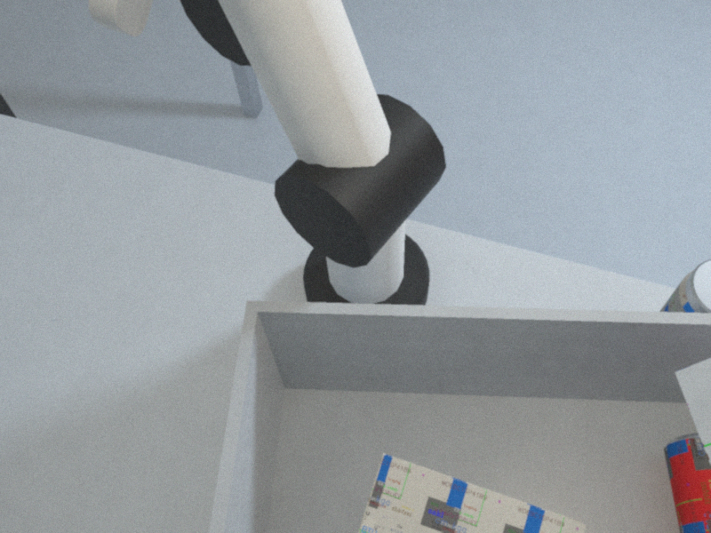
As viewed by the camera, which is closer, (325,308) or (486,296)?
(325,308)

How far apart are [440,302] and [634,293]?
21.3 centimetres

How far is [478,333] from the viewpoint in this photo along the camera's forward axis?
0.548m

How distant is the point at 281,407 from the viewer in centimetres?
66.0

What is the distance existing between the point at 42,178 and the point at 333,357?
497 millimetres

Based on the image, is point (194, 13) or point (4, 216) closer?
point (194, 13)

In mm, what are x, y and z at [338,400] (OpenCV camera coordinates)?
(-18, 136, 668)

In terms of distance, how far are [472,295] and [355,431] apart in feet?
0.662

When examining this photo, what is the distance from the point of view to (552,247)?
1.818m

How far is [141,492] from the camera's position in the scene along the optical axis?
630 mm

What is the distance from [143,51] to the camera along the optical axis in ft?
7.654

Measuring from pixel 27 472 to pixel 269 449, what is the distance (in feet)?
0.820

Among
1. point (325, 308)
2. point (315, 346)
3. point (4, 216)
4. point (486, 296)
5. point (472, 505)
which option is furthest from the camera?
point (4, 216)

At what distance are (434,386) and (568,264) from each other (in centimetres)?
22.6

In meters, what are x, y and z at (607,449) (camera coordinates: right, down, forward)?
(0.242, 0.175, 0.630)

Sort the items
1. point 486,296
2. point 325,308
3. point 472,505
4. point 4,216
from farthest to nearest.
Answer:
point 4,216 > point 486,296 > point 325,308 > point 472,505

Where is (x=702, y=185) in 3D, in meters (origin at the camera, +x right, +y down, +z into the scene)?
(1.011, -0.237, 1.911)

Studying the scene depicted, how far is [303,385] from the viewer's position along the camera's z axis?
0.666m

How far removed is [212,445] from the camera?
652 mm

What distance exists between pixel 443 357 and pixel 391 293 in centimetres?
12.1

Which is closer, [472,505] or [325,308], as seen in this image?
[472,505]

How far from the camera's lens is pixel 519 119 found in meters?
2.081

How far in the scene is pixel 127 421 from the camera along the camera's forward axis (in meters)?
0.669
